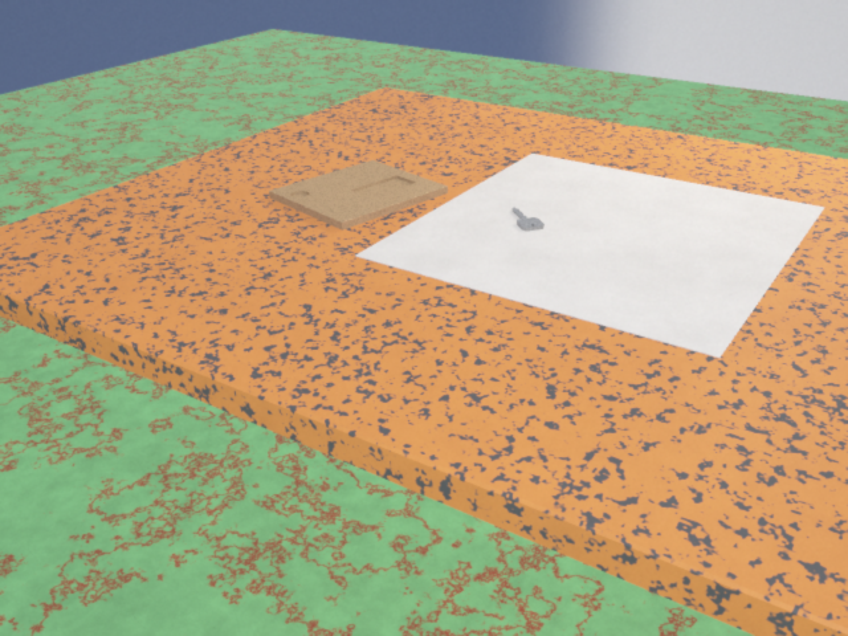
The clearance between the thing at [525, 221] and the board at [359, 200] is 9cm.
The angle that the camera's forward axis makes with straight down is 61°.
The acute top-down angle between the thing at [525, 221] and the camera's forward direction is 16°.
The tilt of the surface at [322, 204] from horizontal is 1°.
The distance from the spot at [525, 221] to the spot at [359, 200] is 18cm.
